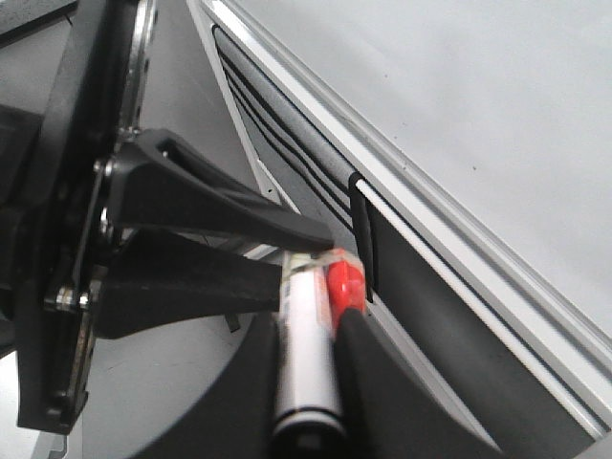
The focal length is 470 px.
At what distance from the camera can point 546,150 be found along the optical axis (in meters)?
0.216

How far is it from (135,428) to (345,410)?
1.180 metres

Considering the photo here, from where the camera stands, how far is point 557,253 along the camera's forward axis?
9.78 inches

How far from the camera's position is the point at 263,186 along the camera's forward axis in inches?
42.32

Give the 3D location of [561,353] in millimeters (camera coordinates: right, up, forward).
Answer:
(158, -84, 297)

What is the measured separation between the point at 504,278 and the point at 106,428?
108.5 centimetres

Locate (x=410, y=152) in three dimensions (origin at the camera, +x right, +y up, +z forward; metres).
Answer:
(0.073, 0.048, 0.338)

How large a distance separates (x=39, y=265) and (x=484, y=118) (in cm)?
21.1

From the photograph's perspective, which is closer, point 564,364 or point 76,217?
point 76,217

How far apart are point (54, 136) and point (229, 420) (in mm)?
92

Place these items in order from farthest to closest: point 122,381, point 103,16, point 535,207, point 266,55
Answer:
1. point 122,381
2. point 266,55
3. point 535,207
4. point 103,16

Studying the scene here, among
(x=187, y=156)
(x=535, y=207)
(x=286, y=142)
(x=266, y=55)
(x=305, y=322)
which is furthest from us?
(x=286, y=142)

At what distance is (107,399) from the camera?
1.148 meters

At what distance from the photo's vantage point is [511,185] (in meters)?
0.253

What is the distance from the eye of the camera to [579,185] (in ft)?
0.688

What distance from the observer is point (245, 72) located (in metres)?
0.661

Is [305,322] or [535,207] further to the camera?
[535,207]

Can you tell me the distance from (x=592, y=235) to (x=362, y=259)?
406 mm

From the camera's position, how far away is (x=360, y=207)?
0.528 meters

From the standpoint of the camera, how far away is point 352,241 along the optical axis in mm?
601

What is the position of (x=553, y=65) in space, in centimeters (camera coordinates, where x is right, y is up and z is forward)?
(9.8, 6.2, 19.0)

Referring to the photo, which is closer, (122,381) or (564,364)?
(564,364)

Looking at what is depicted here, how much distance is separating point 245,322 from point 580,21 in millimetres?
1117
